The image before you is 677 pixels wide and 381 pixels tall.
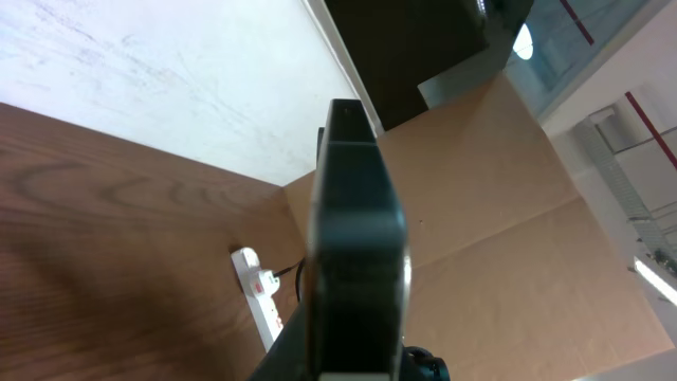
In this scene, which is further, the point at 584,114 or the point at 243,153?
the point at 584,114

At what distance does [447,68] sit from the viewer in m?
1.006

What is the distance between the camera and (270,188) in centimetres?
106.3

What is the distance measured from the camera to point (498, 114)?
0.961m

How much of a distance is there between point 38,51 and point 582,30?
3288mm

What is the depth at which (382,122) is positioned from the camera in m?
1.046

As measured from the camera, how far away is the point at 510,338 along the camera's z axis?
0.909 metres

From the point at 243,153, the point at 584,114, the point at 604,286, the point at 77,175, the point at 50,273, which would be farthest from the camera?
the point at 584,114

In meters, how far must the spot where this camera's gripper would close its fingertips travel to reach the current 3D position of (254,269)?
0.630

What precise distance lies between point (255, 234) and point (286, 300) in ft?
0.571

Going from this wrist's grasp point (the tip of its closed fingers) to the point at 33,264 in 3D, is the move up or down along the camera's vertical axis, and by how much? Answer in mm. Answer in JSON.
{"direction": "down", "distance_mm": 41}

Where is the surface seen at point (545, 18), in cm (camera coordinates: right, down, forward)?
(163.1, -137.7, 272.2)

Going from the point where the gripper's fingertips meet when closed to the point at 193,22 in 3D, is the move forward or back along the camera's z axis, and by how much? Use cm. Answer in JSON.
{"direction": "forward", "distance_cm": 30.8}

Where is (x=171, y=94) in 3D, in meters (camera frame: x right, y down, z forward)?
(-0.250, -0.141, 0.503)

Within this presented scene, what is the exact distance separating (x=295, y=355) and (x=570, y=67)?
3.244m

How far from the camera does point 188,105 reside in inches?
21.46

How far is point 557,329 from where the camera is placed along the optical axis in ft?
2.882

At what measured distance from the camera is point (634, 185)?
2725mm

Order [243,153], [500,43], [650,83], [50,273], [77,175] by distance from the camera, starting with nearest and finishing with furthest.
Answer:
1. [50,273]
2. [77,175]
3. [243,153]
4. [500,43]
5. [650,83]

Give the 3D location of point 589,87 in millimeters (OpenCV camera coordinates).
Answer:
(1465, -610, 2008)

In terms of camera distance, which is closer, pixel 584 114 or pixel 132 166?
pixel 132 166

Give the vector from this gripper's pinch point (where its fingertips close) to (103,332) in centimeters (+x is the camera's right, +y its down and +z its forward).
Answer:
(-26.5, 12.5, 28.4)

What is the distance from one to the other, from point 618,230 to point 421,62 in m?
3.028

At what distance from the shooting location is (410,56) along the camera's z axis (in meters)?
0.854

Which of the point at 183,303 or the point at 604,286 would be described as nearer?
the point at 183,303

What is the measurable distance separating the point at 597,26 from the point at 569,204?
96.79 inches

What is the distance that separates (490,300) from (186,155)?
2.766 ft
